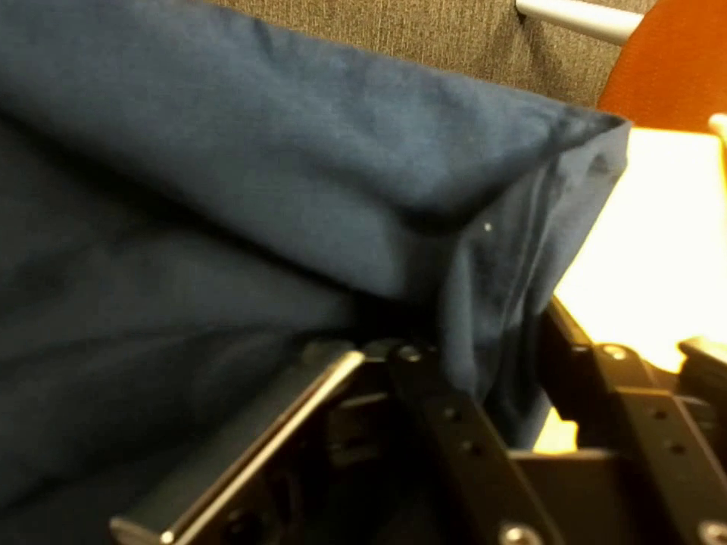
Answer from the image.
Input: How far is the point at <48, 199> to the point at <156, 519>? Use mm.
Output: 97
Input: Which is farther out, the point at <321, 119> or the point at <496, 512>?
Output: point at <321, 119>
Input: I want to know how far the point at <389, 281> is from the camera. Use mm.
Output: 141
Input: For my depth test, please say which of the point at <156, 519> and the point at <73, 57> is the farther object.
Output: point at <73, 57>
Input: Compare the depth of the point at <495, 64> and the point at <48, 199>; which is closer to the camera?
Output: point at <48, 199>
